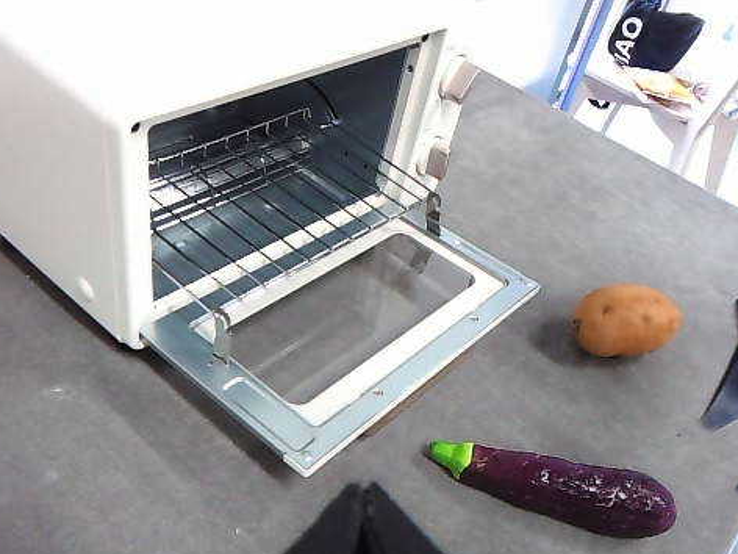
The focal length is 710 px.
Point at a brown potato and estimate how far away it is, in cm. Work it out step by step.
Pixel: (627, 320)
Opposite edges: (571, 320), (680, 320)
Apparent span = 680 − 571 = 109 px
True span ≈ 9.0 cm
Distance = focal length × true span / apparent span = 710 × 9.0 / 109 = 58.6 cm
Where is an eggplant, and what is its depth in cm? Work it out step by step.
Pixel: (554, 489)
Opposite edges: (447, 472), (676, 513)
Apparent span = √((676 − 447)² + (513 − 472)²) = 233 px
True span ≈ 15.3 cm
Distance = focal length × true span / apparent span = 710 × 15.3 / 233 = 46.6 cm
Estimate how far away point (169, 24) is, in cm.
44.5
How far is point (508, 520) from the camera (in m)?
0.489
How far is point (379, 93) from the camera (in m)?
0.601
